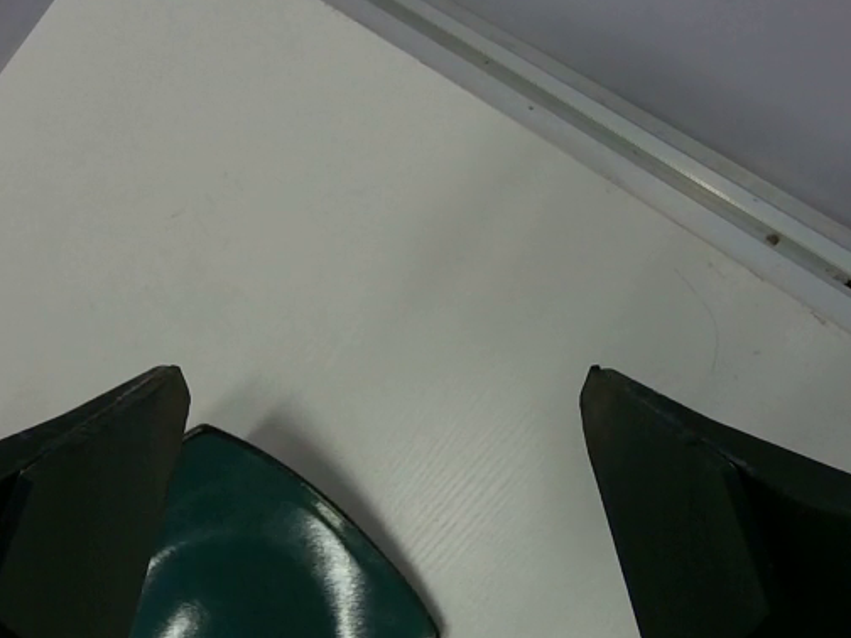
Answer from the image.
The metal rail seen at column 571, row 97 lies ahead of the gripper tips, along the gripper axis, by 0.260 metres.
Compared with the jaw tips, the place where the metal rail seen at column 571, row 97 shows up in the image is higher.
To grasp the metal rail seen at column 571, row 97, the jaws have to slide right.
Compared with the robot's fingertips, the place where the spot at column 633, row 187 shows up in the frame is higher.
